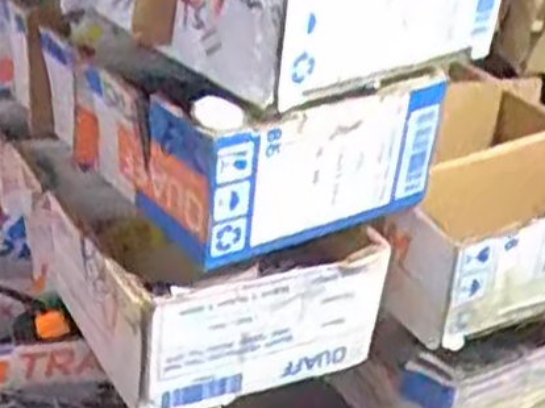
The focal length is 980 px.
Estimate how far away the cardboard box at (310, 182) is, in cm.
52.3
